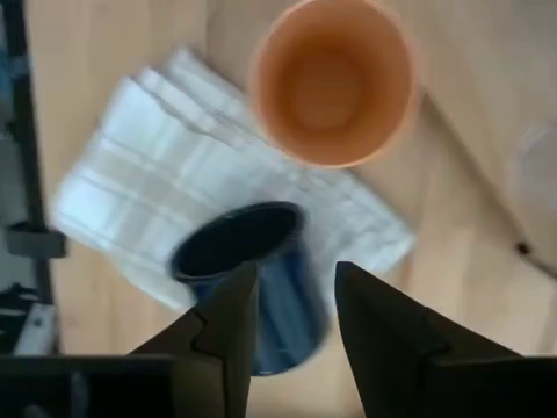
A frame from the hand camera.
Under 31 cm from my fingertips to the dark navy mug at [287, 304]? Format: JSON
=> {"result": true}
